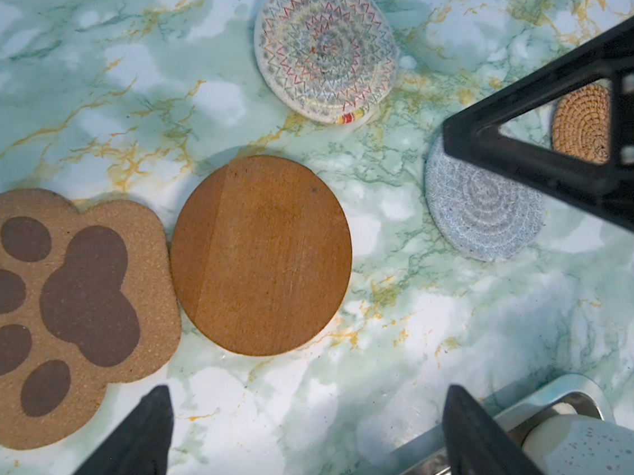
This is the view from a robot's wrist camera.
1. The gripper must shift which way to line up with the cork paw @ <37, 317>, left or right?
left
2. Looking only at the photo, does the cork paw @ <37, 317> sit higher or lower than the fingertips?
higher
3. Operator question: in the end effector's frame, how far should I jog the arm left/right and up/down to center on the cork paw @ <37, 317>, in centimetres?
13.4 cm to the left and 5.2 cm down
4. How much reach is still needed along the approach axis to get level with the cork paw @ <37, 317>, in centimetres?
8.2 cm
